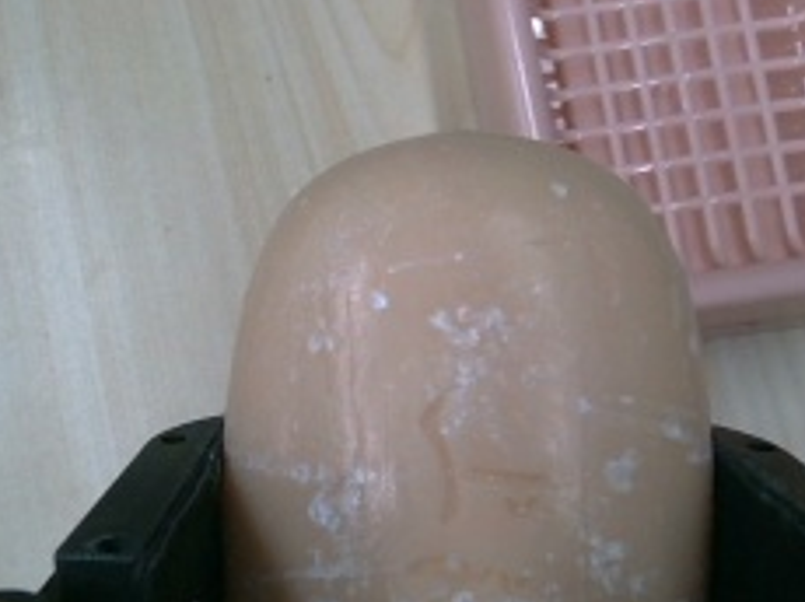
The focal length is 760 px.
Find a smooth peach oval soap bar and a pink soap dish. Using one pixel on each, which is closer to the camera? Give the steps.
Smooth peach oval soap bar: pixel (467, 509), depth: about 7.4 cm
Pink soap dish: pixel (743, 99), depth: about 17.0 cm
Comparison: 7.4 < 17.0
Closer: smooth peach oval soap bar
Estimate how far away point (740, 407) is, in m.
0.179
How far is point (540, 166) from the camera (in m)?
0.082
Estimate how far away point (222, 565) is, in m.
0.086
